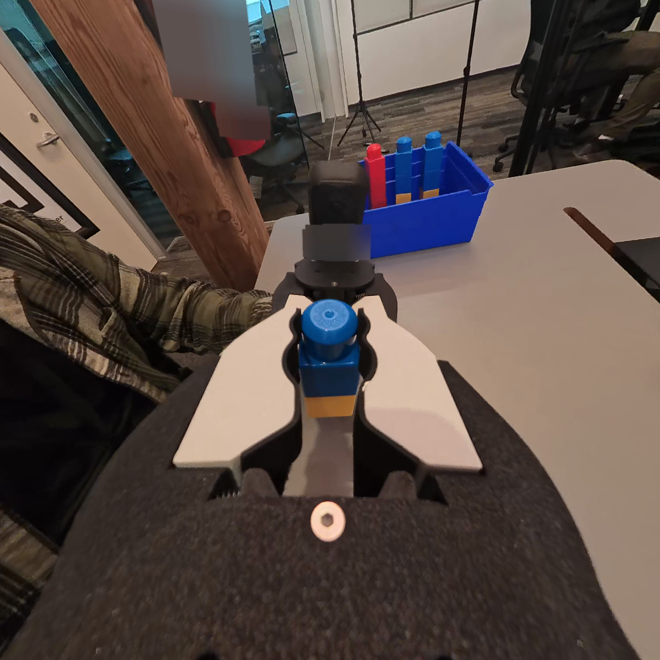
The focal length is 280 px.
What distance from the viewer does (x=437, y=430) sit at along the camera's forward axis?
7.0 cm

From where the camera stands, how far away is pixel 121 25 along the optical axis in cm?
47.3

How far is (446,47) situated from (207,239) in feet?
16.204

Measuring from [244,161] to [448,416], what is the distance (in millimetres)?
2527

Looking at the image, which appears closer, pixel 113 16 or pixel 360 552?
pixel 360 552

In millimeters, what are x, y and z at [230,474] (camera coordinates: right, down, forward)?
(-22, 32, 62)

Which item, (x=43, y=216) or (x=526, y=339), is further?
(x=43, y=216)

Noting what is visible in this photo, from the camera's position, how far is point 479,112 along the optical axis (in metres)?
3.071

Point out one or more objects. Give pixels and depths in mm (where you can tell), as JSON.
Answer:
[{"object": "blue plastic bin", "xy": [428, 218], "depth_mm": 453}, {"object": "red tower", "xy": [375, 175]}]

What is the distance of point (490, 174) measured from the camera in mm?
2131

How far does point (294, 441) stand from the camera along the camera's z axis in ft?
0.237

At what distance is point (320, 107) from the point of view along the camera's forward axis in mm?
4045

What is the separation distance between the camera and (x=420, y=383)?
84 mm

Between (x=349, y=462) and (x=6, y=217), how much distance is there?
0.465 meters

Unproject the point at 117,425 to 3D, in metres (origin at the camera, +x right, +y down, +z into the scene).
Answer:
(-0.259, 0.116, 0.338)

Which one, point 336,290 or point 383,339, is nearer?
point 383,339

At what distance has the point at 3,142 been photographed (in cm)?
56.2

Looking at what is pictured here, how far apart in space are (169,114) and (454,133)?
321.1 cm
